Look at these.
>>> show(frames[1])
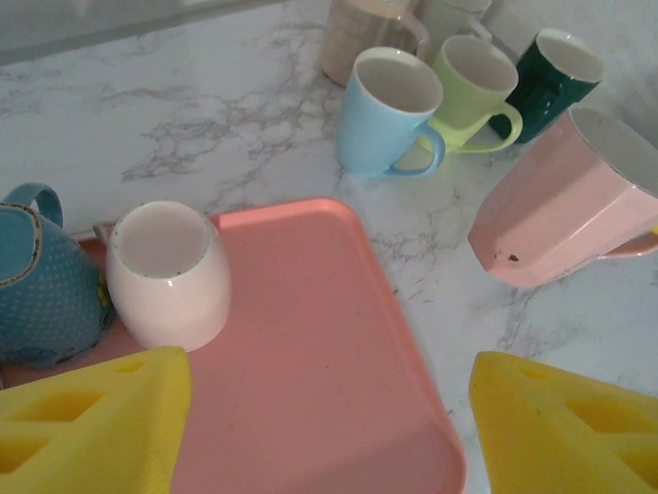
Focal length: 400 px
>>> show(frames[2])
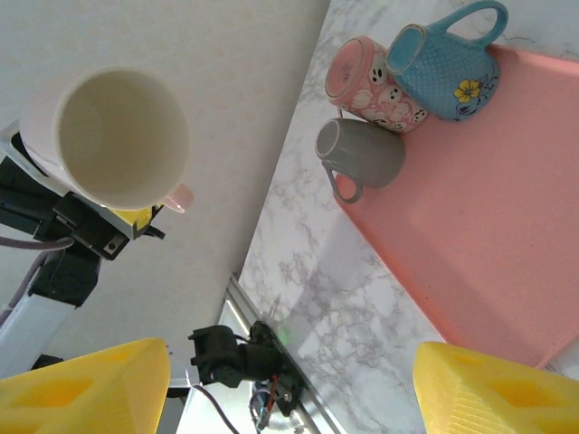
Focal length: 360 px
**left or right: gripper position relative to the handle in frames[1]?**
right

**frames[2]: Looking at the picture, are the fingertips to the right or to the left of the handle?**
left

